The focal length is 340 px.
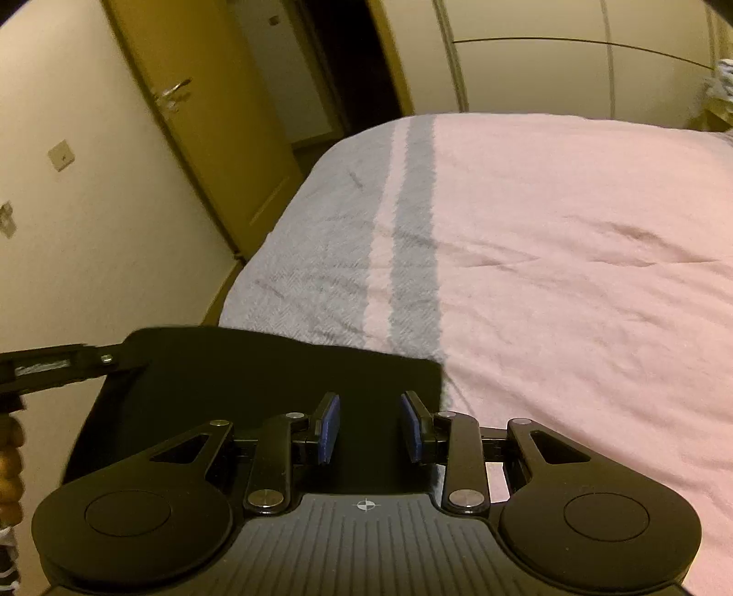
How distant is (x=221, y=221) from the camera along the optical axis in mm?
1517

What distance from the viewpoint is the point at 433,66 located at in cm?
135.1

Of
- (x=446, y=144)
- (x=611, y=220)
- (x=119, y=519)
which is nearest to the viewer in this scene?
(x=119, y=519)

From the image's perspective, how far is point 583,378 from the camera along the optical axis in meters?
0.312

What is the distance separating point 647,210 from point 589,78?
56.28 inches

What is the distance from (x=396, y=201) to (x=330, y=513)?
587mm

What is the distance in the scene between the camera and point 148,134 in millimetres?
1025

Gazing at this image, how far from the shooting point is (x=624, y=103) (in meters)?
1.173

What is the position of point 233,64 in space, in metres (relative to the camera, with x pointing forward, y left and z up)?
(1.309, 0.709, 1.318)

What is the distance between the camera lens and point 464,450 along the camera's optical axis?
0.077m

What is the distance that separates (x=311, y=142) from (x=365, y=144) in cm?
248.2

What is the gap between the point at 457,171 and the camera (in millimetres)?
599

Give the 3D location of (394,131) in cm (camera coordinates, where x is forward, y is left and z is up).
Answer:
(74.5, -6.0, 45.5)

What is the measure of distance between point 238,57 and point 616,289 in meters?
1.965

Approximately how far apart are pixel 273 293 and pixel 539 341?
1.298 ft

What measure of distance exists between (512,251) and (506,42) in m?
1.506

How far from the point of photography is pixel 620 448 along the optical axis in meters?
0.252

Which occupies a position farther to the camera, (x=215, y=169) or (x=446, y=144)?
(x=215, y=169)

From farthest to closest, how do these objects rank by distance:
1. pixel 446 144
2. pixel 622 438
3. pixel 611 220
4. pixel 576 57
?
pixel 576 57
pixel 446 144
pixel 611 220
pixel 622 438

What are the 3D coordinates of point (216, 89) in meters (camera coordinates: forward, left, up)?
(1.242, 0.734, 1.091)

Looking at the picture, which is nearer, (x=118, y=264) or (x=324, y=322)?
(x=324, y=322)

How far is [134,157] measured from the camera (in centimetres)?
98.6

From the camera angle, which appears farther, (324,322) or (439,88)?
(439,88)
